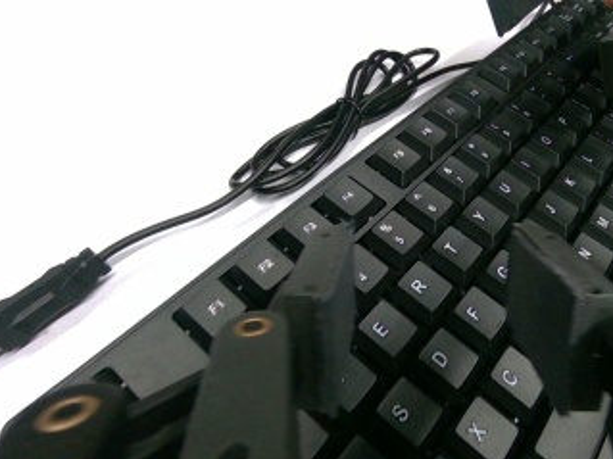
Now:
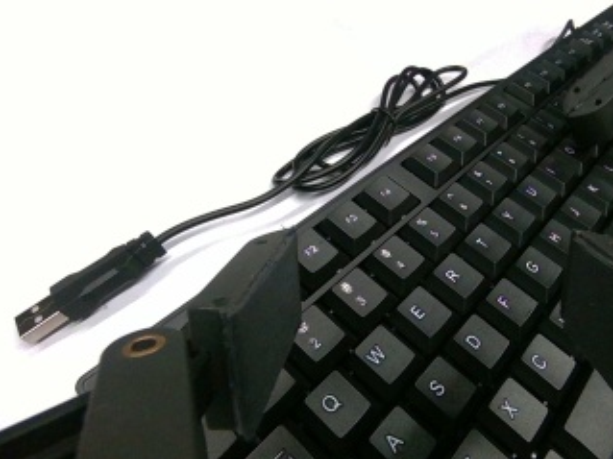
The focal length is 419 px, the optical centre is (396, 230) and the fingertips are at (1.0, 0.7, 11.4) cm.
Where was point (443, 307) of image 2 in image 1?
[409, 322]
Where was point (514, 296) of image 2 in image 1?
[484, 306]
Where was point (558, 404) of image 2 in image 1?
[529, 422]
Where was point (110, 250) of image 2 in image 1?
[46, 271]
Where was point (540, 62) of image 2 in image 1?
[517, 42]
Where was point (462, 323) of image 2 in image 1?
[428, 339]
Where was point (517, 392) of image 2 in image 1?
[486, 412]
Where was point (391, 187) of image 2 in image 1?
[353, 189]
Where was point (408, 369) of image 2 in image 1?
[370, 393]
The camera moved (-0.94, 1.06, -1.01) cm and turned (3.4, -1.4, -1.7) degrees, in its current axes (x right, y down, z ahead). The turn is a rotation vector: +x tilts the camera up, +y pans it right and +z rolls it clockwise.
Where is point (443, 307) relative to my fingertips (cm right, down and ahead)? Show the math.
Match in image 1: (409, 322)
Lens distortion: small
Without the rotation = (409, 322) rotated by (-3.4, 1.4, 1.7) degrees = (416, 349)
Disparity in y = 349 - 307 = 42 px
Pixels from centre = 349 - 230 = 119 px
Depth = (focal length * move down - pixels from centre * move ahead) / disparity = (419 * 1.06 - 119 * (-1.01)) / 42 = (444.14 - (-120.19)) / 42 = 564.33 / 42 = 13.4 cm
Right of the camera = (x - centre x) * depth / focal length = (443 - 396) * 13.4 / 419 = 1.5 cm
Down from the camera = (y - centre y) * depth / focal length = (307 - 230) * 13.4 / 419 = 2.5 cm
From the fingertips = (right, down, depth) - fingertips = (1.5, 2.5, 13.4) - (1.0, 0.7, 11.4) = (0.5, 1.8, 2.0) cm
Between the fingers? no
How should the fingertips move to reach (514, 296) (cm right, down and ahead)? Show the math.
Match in image 1: (484, 306)
Lens distortion: small
Without the rotation = (484, 306) rotated by (-3.4, 1.4, 1.7) degrees = (493, 335)
Disparity in y = 335 - 296 = 39 px
Pixels from centre = 335 - 230 = 105 px
Depth = (focal length * move down - pixels from centre * move ahead) / disparity = (419 * 1.06 - 105 * (-1.01)) / 39 = (444.14 - (-106.05)) / 39 = 550.19 / 39 = 14.1 cm
Right of the camera = (x - centre x) * depth / focal length = (514 - 396) * 14.1 / 419 = 4.0 cm
Down from the camera = (y - centre y) * depth / focal length = (296 - 230) * 14.1 / 419 = 2.2 cm
From the fingertips = (right, down, depth) - fingertips = (4.0, 2.2, 14.1) - (1.0, 0.7, 11.4) = (3.0, 1.5, 2.7) cm
Between the fingers? no
